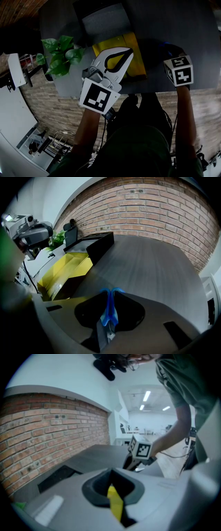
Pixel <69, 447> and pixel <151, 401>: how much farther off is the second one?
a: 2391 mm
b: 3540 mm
a
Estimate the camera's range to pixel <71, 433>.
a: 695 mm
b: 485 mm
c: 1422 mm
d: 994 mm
b
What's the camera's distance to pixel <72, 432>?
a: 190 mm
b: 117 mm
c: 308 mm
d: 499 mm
d
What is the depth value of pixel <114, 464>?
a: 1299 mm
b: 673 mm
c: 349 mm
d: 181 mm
c
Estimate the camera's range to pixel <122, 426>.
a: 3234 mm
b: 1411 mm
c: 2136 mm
c
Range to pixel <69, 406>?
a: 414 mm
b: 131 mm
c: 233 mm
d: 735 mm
a
